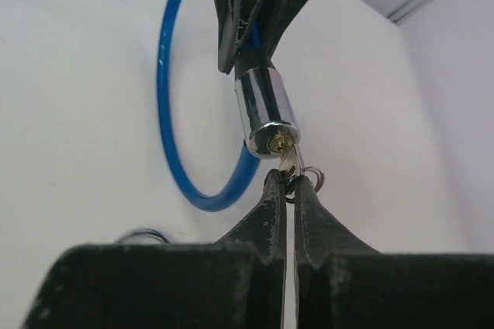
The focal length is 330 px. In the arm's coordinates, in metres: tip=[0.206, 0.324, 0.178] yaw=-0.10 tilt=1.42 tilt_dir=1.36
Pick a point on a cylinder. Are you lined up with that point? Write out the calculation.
Cylinder: at (270, 126)
Where the gripper would land if lowered vertically: (161, 244)
Error right in the picture ≈ -0.018 m, after correcting for the viewing angle (in raw pixels, the point is right of the landing spot)
Error up in the picture ≈ 0.018 m
Picture right, in the arm's axes = (cos(yaw), sin(yaw)) = (cos(-0.10), sin(-0.10)) = (0.995, -0.100)
Picture up, in the arm's axes = (-sin(yaw), cos(yaw)) = (0.100, 0.995)
Move = error right × picture right + error up × picture up = -0.018 × (0.995, -0.100) + 0.018 × (0.100, 0.995) = (-0.016, 0.020) m
Goal = tip + move = (0.206, 0.324) + (-0.016, 0.020) = (0.190, 0.344) m
Length of the move = √((-0.016)² + 0.020²) = 0.026 m
Lined up (within 0.02 m)? 0.026 ≥ 0.02, so no
